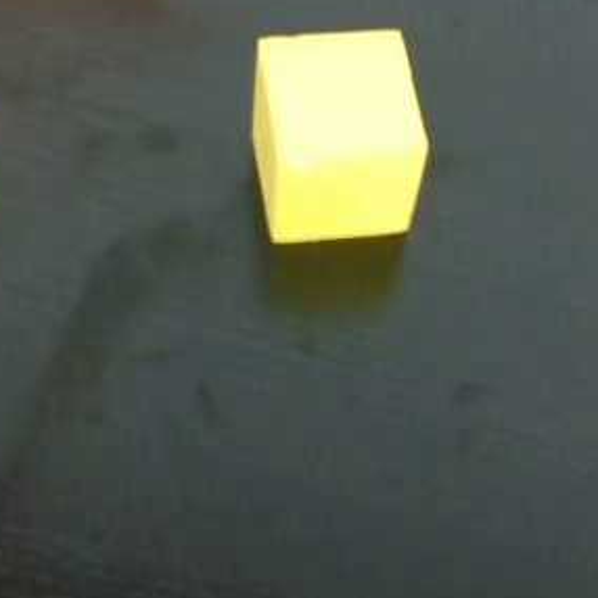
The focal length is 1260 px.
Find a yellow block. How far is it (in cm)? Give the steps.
Pixel: (337, 132)
Endpoints: (332, 31), (346, 238)
Size in the image = √((346 - 332)² + (238 - 31)²) = 207 px
Actual size ≈ 5.1 cm
Depth = focal length × actual size / size in the image = 1260 × 5.1 / 207 = 31.0 cm
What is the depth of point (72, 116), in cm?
33.0
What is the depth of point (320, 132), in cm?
29.2
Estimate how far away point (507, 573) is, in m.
0.282
